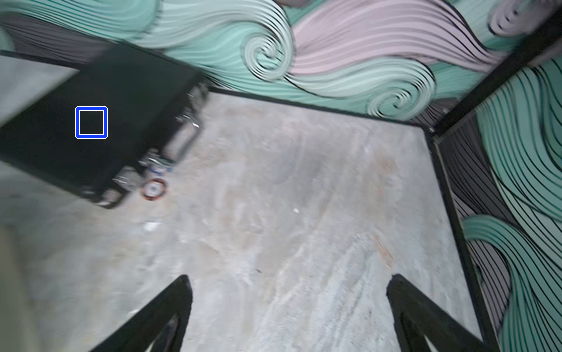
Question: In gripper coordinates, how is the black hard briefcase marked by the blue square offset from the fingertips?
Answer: Left 32.6 cm, up 1.3 cm, forward 26.5 cm

